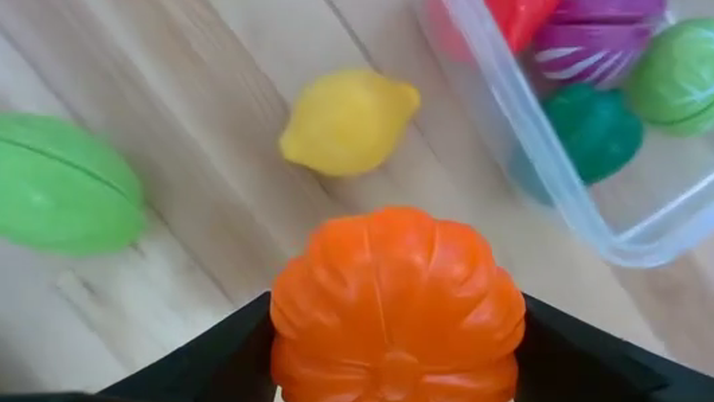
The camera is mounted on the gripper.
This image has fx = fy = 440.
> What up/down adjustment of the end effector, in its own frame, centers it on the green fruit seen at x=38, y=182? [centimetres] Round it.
You'd move 2 centimetres up.
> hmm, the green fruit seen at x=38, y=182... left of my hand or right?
Left.
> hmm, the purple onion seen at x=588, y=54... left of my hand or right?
Right.
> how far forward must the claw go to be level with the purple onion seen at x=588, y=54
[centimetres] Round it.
10 centimetres.
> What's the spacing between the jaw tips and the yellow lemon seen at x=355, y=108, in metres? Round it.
0.09 metres.
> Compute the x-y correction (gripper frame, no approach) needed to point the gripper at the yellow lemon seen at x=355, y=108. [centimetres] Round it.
Left: 1 centimetre, up: 4 centimetres.
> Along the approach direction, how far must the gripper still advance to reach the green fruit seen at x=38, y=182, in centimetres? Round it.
4 centimetres.
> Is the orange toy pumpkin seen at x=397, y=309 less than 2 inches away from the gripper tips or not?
Yes.
